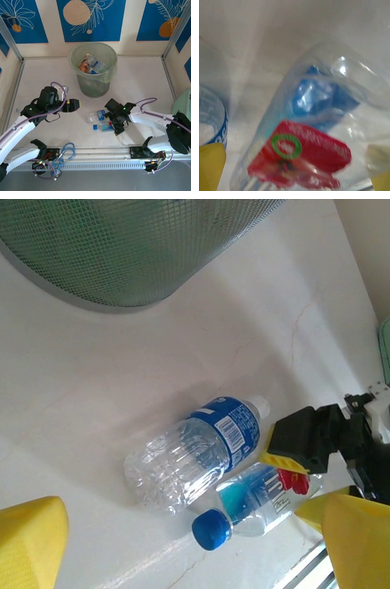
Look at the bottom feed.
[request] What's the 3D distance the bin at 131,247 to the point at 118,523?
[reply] 21.6 cm
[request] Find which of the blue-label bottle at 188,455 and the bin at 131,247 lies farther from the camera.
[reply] the blue-label bottle
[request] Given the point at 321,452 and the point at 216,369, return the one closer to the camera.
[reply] the point at 321,452
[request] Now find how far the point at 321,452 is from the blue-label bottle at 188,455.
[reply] 10.6 cm
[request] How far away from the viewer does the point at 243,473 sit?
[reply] 34.8 cm
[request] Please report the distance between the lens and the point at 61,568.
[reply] 23.7 cm
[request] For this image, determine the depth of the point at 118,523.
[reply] 26.9 cm
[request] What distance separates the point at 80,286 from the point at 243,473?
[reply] 24.6 cm
